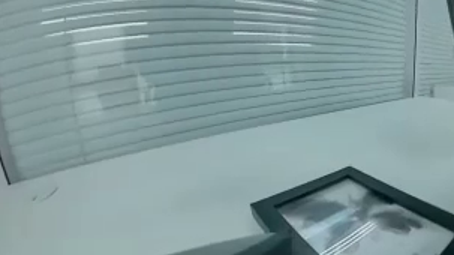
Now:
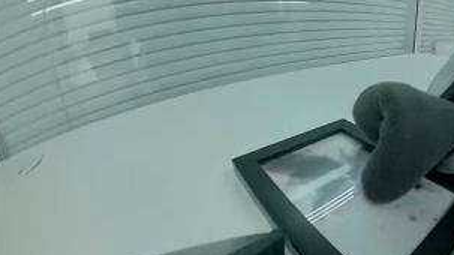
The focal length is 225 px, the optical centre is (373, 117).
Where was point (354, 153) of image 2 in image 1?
[361, 198]
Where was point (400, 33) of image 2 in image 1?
[400, 79]
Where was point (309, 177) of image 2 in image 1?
[321, 219]
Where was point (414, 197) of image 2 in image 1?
[416, 236]
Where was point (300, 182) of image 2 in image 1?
[313, 223]
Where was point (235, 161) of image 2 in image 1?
[253, 205]
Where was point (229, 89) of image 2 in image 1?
[240, 135]
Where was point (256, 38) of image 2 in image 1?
[266, 87]
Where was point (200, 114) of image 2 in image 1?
[213, 159]
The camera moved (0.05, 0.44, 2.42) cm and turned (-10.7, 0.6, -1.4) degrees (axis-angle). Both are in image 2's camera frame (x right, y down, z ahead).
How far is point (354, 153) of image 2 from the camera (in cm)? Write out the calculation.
In image 1: (361, 198)
Lens distortion: small
Without the rotation = (361, 198) rotated by (10.7, -0.6, 1.4) degrees = (358, 153)
Shift in x = 358 - 354 = 4 px, too small to triangulate
Estimated depth: about 18.2 cm
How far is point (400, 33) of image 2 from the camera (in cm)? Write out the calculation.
In image 1: (400, 79)
Lens distortion: small
Without the rotation = (400, 79) rotated by (10.7, -0.6, 1.4) degrees = (400, 35)
Shift in y = 35 - 33 = 2 px, too small to triangulate
Estimated depth: about 72.4 cm
